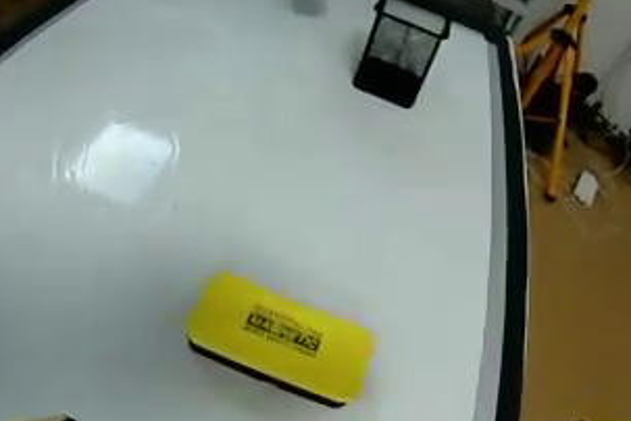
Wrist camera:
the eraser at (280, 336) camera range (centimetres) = 26
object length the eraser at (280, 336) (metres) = 0.11
